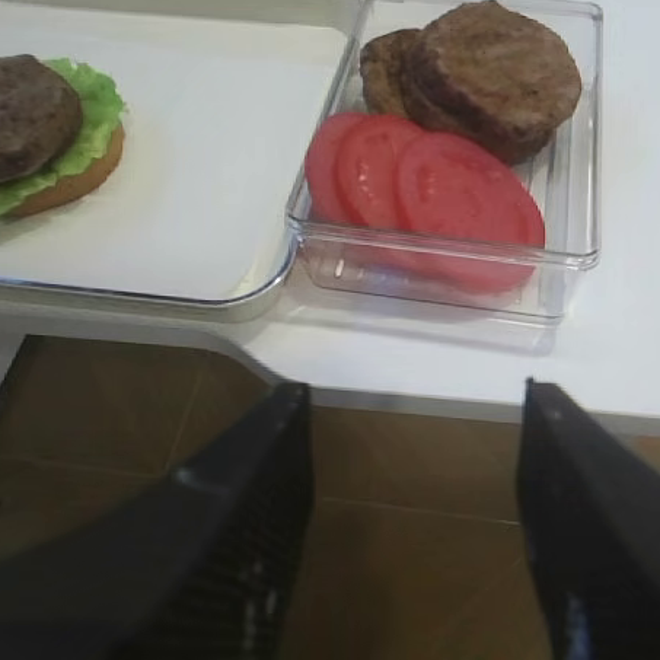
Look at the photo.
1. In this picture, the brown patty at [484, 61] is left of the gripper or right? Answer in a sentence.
In the photo, the brown patty at [484, 61] is found to the right of the gripper.
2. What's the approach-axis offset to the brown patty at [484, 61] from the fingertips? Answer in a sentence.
Ignoring sideways offset, the brown patty at [484, 61] is ahead of the fingertips along the tool axis by 29.0 centimeters.
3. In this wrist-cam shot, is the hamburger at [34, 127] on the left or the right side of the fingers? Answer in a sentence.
Relative to my fingers, the hamburger at [34, 127] is on my left.
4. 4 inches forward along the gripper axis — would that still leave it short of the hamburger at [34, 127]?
yep
